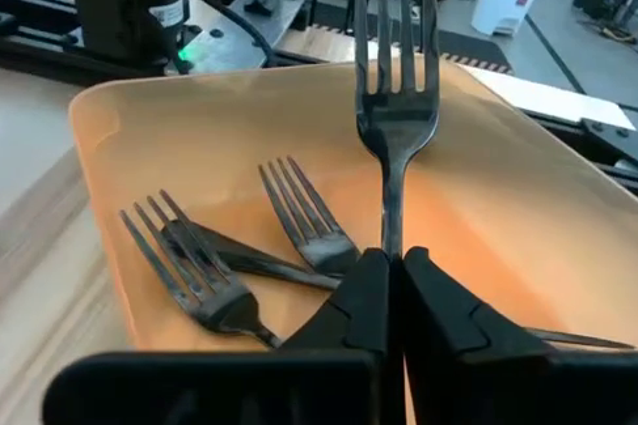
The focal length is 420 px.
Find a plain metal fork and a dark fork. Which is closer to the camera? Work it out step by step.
Plain metal fork: pixel (396, 114), depth: about 12.2 cm
Dark fork: pixel (222, 309), depth: about 20.1 cm
Comparison: 12.2 < 20.1
Closer: plain metal fork
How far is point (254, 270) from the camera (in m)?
0.227
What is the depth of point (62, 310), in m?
0.192
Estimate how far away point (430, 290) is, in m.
0.079
